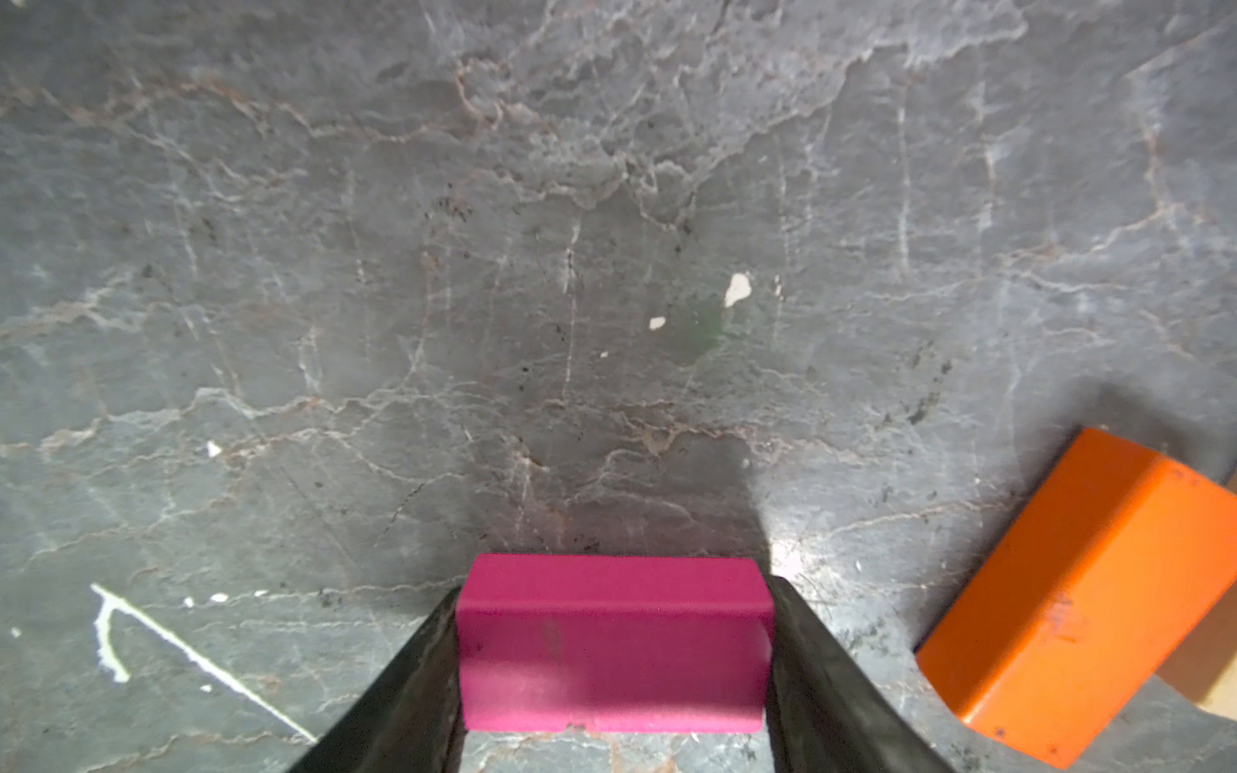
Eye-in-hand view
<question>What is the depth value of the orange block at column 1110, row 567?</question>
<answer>The depth is 7.8 centimetres.</answer>
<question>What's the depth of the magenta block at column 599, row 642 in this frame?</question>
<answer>Around 7.8 centimetres.</answer>
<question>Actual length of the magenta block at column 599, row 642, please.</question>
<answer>around 5.6 centimetres</answer>
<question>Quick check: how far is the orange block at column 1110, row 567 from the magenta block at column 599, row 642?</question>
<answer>approx 9.3 centimetres</answer>
